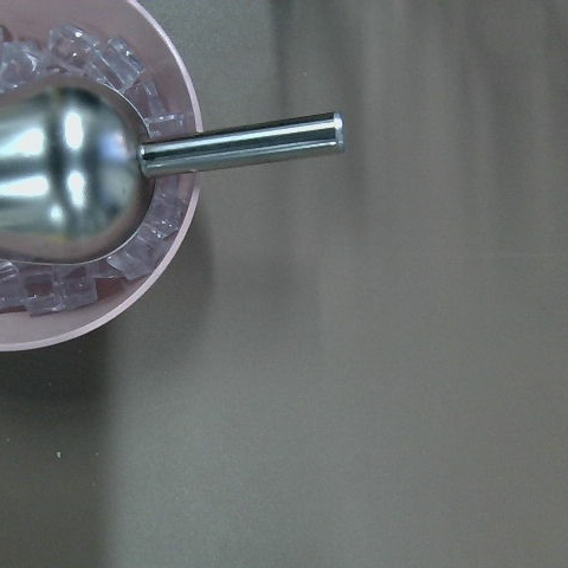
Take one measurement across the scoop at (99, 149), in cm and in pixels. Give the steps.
Physical span ≈ 8.1 cm
Opposite edges: (75, 78), (129, 237)
Apparent span = √((129 − 75)² + (237 − 78)²) = 168 px
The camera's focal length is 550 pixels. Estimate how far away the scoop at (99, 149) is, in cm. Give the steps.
Depth = focal length × physical span / apparent span = 550 × 8.1 / 168 = 26.5 cm
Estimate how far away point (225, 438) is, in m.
0.366
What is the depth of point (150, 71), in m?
0.304
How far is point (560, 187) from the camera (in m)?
0.372
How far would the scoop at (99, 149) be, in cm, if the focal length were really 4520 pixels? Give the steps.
Depth = focal length × physical span / apparent span = 4520 × 8.1 / 168 = 217.9 cm
